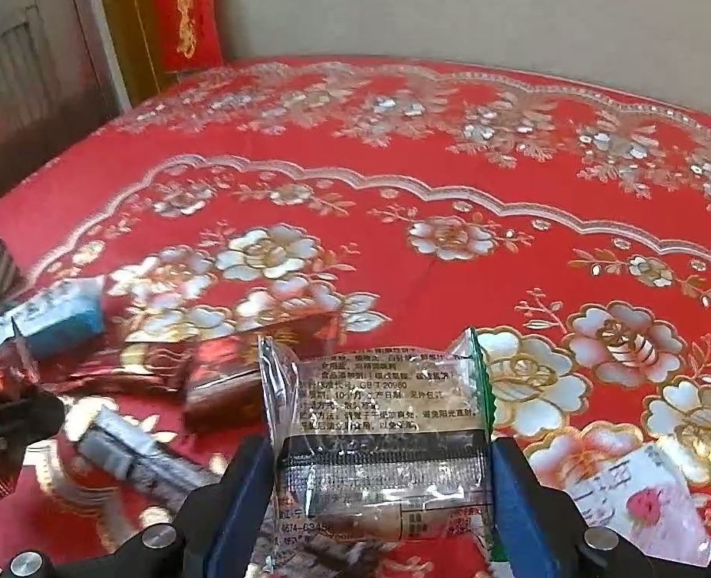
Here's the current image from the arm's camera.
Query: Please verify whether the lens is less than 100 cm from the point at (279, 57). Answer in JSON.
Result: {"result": true}
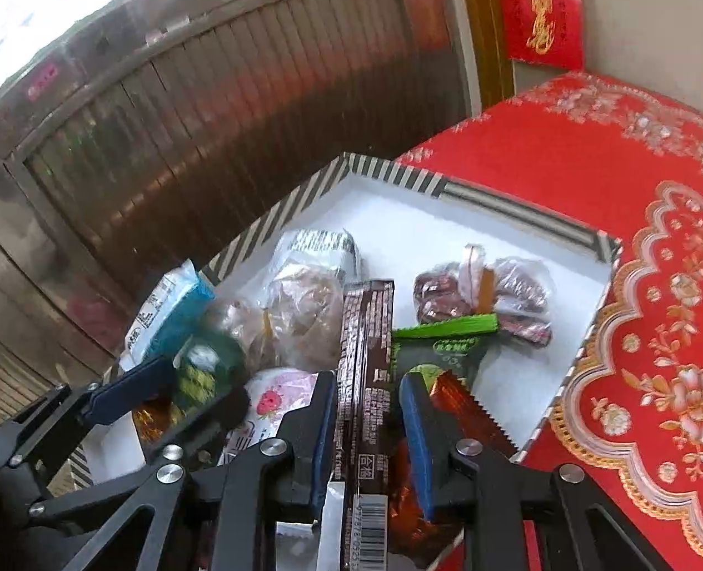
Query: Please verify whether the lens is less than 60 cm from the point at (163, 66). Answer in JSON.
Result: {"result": true}
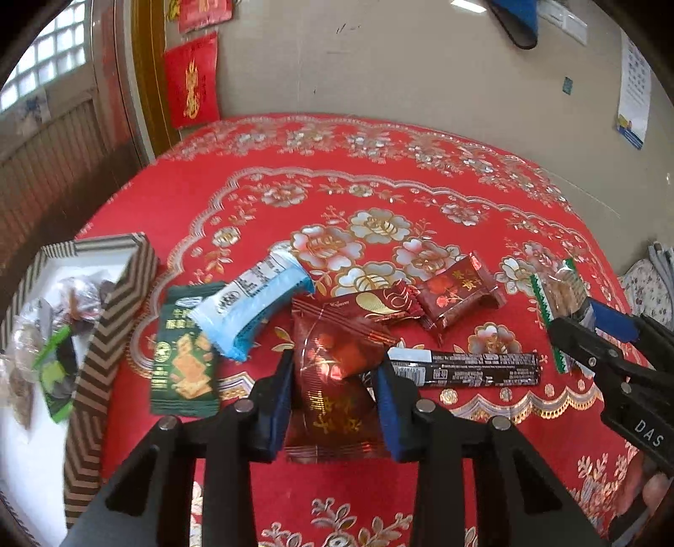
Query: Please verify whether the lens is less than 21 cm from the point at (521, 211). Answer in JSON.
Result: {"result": false}
